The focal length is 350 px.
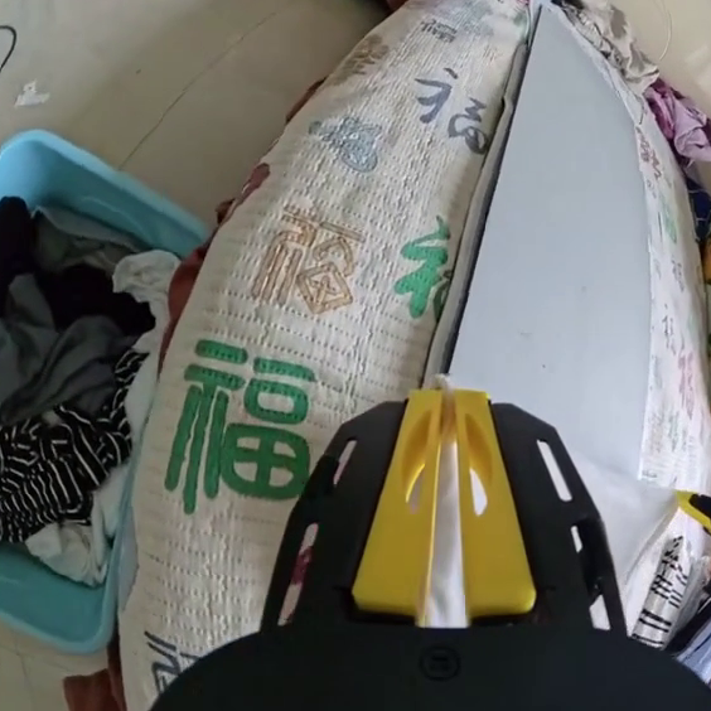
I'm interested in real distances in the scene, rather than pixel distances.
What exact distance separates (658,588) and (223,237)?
3.201 ft

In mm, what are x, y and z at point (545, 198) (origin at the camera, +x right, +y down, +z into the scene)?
(216, -196, 362)

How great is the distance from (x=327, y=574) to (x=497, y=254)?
12.22 inches

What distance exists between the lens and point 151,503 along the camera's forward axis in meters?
0.20

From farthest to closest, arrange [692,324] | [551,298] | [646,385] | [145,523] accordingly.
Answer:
[692,324], [646,385], [551,298], [145,523]

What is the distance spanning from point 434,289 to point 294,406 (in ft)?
0.49

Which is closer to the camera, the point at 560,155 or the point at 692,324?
the point at 560,155

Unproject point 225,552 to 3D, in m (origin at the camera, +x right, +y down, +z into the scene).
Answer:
(-0.087, 0.117, 0.195)

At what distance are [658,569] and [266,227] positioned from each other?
37.29 inches

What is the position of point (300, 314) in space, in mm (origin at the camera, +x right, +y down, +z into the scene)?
(-38, -28, 243)

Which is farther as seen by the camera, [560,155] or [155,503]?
[560,155]

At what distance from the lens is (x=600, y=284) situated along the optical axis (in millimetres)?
404

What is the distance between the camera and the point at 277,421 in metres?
0.22

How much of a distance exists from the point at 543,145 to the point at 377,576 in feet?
1.70

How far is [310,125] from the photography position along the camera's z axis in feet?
0.94

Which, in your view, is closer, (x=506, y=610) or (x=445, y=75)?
(x=506, y=610)

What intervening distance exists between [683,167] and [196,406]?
75.25 inches

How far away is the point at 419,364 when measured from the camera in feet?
0.89

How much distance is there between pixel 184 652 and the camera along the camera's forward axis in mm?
171

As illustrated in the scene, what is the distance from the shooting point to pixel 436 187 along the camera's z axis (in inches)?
12.23

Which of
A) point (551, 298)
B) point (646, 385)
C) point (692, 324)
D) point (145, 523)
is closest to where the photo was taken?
point (145, 523)

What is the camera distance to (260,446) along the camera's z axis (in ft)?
0.71

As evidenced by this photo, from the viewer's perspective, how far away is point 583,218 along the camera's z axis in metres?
0.41
